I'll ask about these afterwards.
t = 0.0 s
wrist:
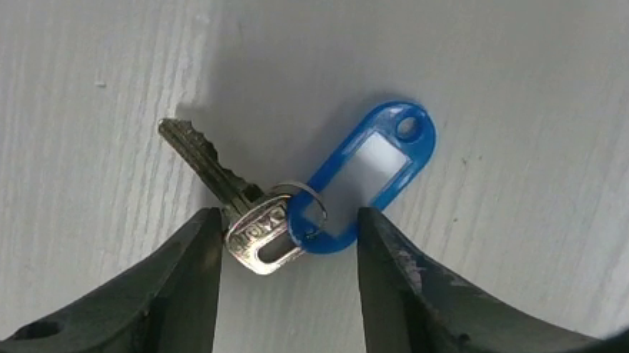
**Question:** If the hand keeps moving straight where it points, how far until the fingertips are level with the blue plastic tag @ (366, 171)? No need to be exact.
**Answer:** 9 millimetres

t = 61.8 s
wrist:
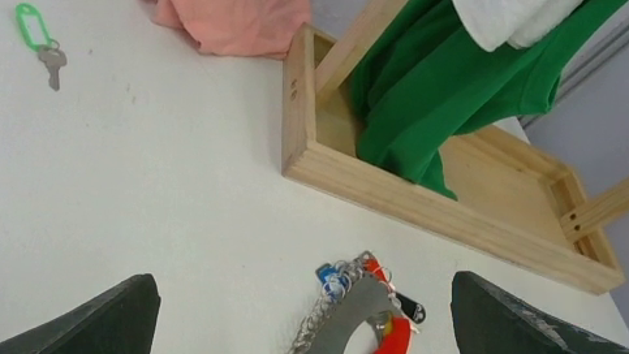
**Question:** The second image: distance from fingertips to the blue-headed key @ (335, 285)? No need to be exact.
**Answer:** 358 millimetres

